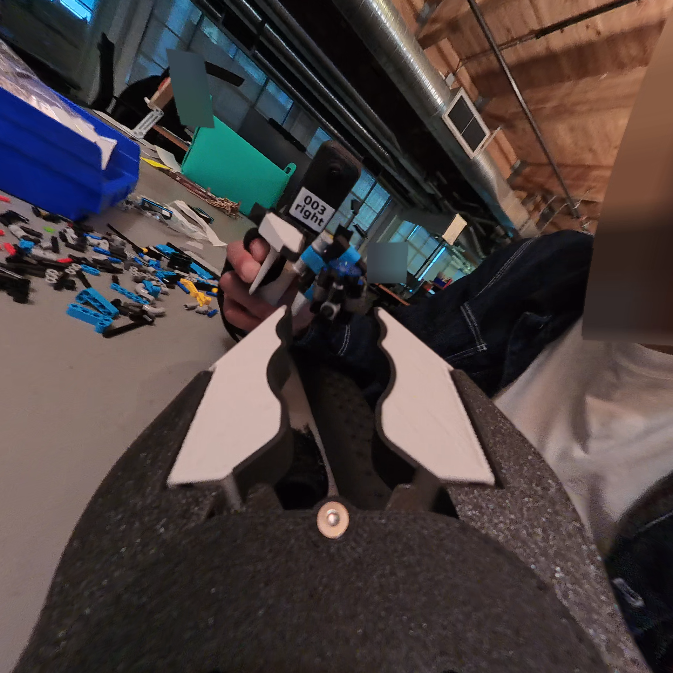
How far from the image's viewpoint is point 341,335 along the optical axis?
375mm

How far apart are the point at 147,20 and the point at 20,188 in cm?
682.5

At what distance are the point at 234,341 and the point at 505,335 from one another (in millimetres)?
345

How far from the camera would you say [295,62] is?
431.9 cm

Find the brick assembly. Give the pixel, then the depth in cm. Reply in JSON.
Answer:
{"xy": [335, 280], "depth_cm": 13.0}

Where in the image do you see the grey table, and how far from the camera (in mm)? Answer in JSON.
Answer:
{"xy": [73, 400], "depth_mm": 181}

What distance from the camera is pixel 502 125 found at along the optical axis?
12.034 ft

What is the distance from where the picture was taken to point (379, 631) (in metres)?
0.040

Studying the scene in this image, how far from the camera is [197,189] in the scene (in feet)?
3.403

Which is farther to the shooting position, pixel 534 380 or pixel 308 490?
pixel 534 380

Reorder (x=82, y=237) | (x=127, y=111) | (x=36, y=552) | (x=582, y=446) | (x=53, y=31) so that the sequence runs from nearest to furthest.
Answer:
1. (x=36, y=552)
2. (x=582, y=446)
3. (x=82, y=237)
4. (x=127, y=111)
5. (x=53, y=31)

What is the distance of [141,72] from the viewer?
462.3cm

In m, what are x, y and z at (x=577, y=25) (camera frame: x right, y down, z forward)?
(2.017, -2.597, 2.359)

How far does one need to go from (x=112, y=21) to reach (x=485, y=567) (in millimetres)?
7171

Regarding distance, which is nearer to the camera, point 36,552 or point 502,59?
point 36,552

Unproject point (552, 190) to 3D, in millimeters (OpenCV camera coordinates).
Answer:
(3002, -2028, 3923)

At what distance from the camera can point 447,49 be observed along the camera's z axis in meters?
3.277

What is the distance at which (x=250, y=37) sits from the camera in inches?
180.15

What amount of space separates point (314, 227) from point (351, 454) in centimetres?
23.7
